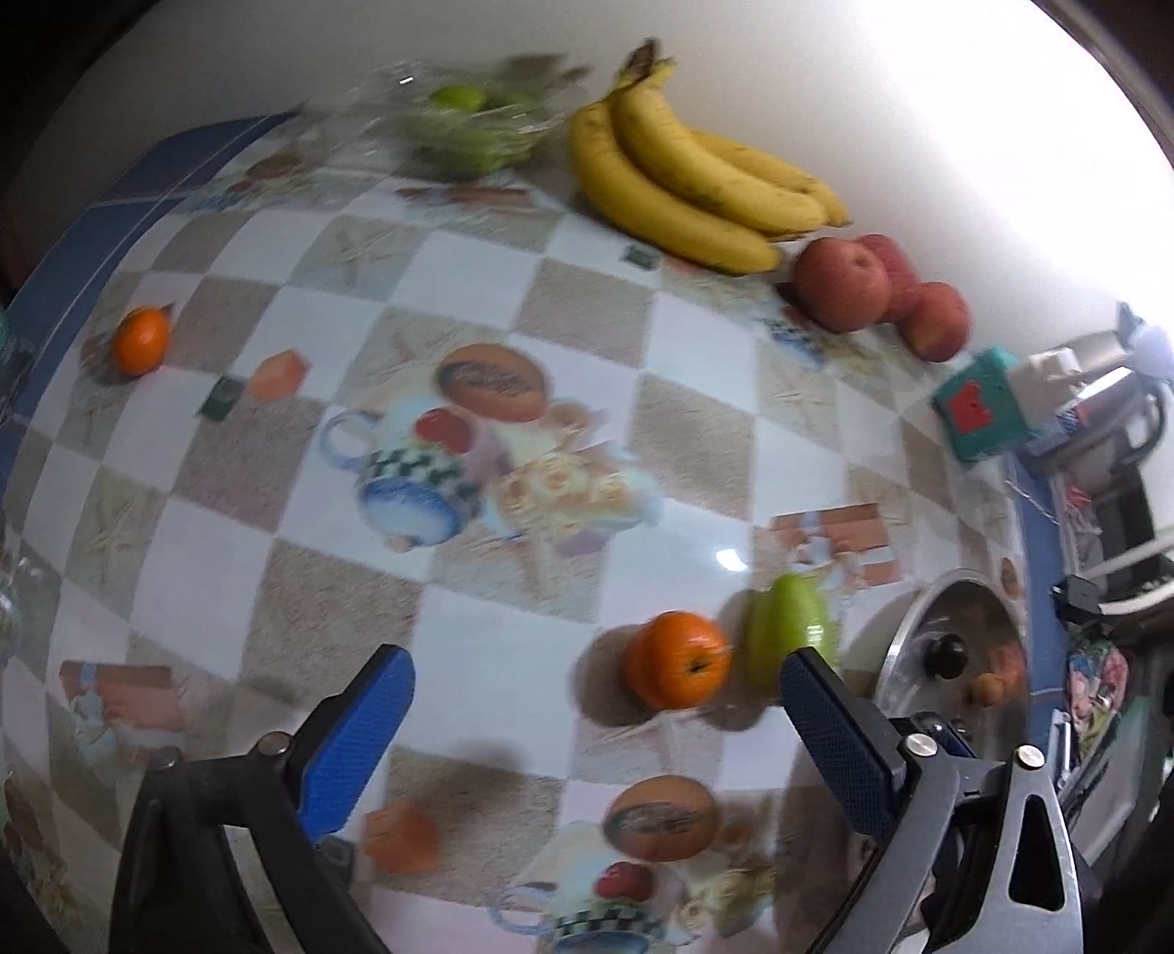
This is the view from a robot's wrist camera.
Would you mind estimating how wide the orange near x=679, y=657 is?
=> Around 3.8 cm
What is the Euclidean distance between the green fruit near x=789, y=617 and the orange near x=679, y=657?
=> Around 5.1 cm
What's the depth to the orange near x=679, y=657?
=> Around 14.7 cm
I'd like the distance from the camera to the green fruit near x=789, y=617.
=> Around 16.3 cm
